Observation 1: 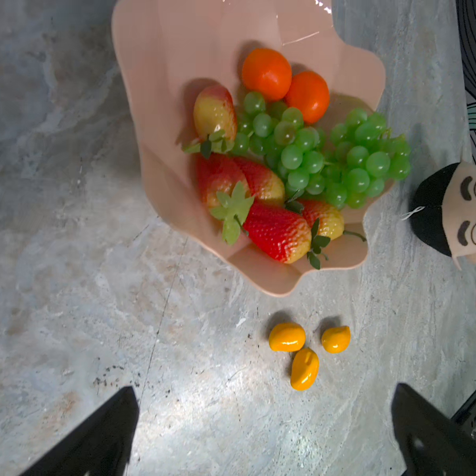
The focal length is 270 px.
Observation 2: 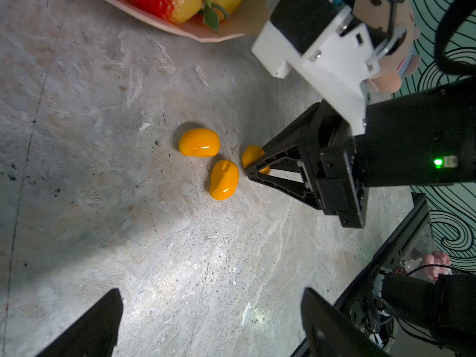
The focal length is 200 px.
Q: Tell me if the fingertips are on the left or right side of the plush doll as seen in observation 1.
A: left
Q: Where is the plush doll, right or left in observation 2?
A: right
